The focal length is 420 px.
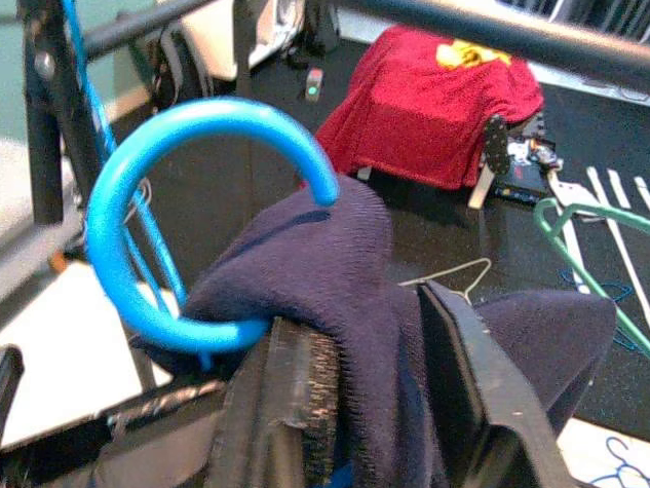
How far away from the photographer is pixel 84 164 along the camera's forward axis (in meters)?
0.292

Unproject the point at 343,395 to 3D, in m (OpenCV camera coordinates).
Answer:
(0.003, 0.028, 0.078)

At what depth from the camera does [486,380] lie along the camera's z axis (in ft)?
0.240

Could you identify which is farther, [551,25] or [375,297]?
[551,25]

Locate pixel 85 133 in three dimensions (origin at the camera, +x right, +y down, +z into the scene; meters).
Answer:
(-0.161, -0.075, 0.278)

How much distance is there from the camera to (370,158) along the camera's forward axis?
1.321 metres

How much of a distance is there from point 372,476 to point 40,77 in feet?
0.912

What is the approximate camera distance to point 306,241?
9.3 centimetres

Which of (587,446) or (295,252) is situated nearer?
(295,252)

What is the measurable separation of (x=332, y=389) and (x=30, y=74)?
275 mm

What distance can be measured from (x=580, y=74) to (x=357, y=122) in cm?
116.8

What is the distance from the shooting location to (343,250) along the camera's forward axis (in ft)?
0.309

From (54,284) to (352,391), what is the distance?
4.062 ft

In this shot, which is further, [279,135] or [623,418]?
[623,418]

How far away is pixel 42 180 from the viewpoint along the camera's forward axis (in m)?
0.281

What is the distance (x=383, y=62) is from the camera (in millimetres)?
1295

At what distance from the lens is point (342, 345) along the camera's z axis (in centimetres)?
7.8

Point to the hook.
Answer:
(108, 245)
